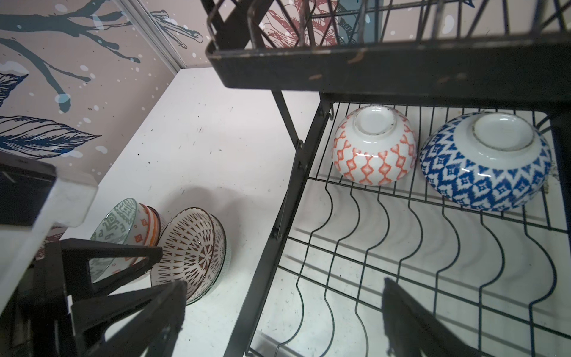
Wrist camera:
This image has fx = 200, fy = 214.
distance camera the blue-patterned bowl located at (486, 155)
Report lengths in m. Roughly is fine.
0.20 m
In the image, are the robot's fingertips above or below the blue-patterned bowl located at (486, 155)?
below
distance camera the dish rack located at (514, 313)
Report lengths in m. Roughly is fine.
0.19 m
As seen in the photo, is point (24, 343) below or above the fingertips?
below
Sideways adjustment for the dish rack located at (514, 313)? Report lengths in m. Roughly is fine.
right by 0.21 m
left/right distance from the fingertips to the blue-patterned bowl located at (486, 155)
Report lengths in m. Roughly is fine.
right by 0.20 m
